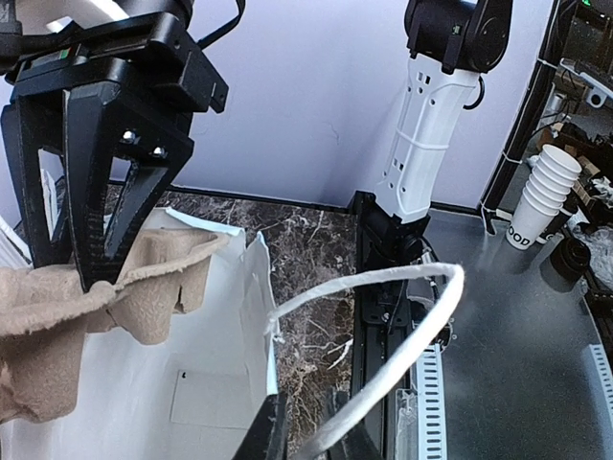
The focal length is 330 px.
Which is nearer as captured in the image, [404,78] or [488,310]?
[488,310]

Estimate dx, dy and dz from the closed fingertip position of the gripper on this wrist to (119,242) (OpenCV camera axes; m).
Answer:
(-0.076, -0.049, 0.028)

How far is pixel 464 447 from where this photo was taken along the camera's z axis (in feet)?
1.03

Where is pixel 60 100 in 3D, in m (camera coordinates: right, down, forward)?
(-0.093, -0.051, 0.098)

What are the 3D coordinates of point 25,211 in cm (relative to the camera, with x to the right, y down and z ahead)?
(-11.4, -0.8, 10.4)

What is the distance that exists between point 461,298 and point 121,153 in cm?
52.0

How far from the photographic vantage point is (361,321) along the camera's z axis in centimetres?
45.1

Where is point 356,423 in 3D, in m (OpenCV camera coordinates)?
(0.014, 0.046, 0.069)

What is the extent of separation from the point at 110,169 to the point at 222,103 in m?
0.06

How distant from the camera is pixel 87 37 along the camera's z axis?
0.292 feet

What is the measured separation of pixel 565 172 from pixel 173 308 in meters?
0.62

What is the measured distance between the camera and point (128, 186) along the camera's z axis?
0.13 meters

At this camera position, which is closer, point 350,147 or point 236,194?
point 350,147

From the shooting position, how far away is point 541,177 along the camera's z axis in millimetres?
480

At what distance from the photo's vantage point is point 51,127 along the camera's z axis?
0.11 meters

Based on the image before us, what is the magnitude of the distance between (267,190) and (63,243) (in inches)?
23.28

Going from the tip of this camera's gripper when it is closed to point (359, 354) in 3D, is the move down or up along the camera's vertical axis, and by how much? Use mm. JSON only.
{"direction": "down", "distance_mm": 110}

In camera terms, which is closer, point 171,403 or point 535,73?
point 171,403

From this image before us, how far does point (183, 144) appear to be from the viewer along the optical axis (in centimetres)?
13.4

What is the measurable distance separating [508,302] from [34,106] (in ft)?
2.08

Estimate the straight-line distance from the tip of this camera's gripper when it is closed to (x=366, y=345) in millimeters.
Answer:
358

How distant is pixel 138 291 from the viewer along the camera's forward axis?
12.7 cm

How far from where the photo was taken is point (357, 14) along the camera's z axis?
1.456ft

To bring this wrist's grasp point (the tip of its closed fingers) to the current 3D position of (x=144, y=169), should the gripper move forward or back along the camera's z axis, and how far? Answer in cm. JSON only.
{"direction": "forward", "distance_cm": 4.0}

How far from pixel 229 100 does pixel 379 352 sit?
0.50 meters

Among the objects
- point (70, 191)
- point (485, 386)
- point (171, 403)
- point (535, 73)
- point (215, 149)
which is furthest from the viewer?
point (215, 149)

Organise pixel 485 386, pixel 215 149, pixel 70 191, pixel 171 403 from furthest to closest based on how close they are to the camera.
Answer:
pixel 215 149
pixel 485 386
pixel 171 403
pixel 70 191
